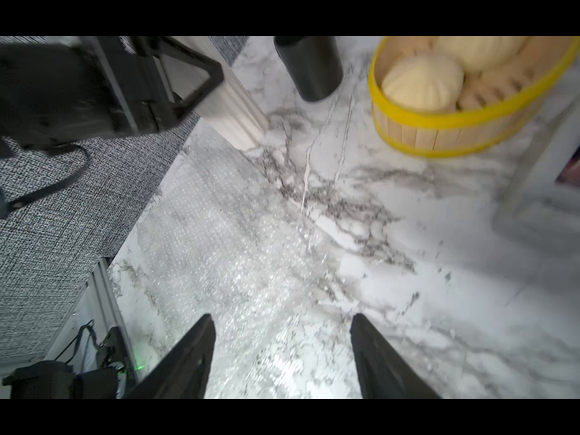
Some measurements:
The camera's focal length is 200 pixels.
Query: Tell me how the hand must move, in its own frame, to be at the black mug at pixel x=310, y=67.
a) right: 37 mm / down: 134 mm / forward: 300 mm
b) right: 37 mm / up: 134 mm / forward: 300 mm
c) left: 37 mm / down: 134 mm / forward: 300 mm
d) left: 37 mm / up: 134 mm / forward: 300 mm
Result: b
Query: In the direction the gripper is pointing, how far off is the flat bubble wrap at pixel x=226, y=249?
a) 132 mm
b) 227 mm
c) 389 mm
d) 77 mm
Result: b
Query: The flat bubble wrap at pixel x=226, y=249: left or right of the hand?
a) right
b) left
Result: b
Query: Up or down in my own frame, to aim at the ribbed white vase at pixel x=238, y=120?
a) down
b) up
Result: b
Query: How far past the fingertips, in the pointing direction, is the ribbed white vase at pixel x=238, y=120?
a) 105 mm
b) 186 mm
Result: b
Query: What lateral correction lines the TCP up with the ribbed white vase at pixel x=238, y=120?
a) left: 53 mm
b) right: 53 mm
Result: a
